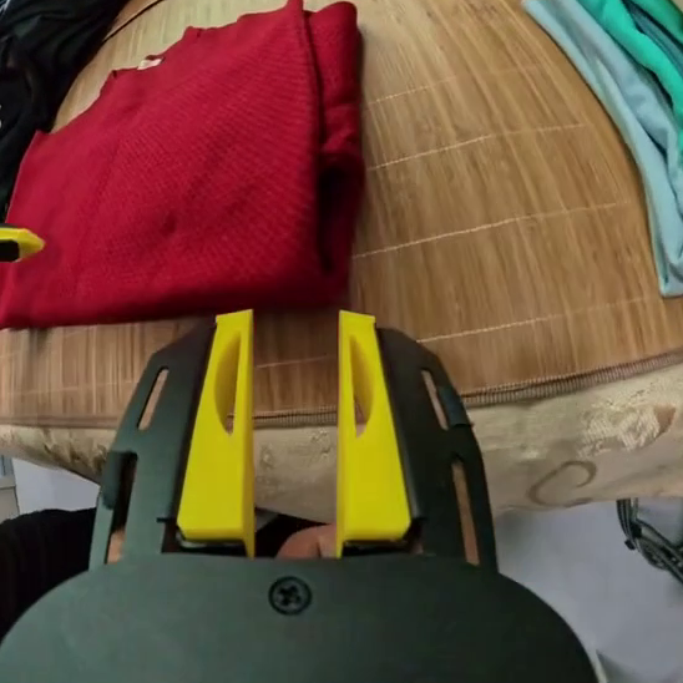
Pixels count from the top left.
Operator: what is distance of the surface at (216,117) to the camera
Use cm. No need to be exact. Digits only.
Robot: 26
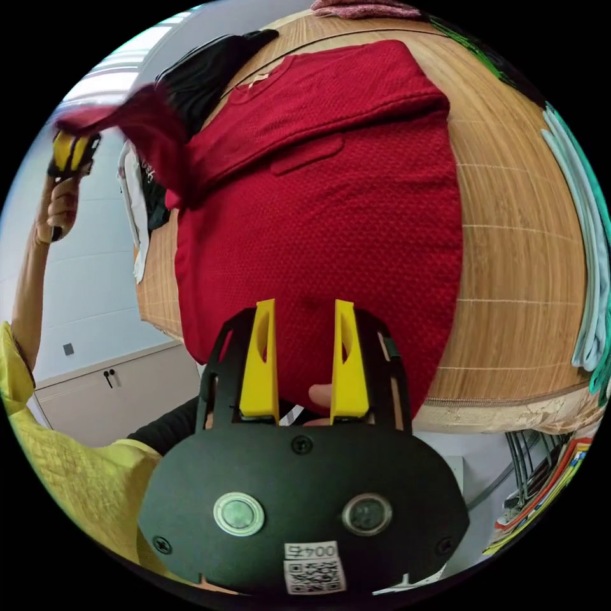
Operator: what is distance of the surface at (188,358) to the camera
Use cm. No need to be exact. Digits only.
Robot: 178
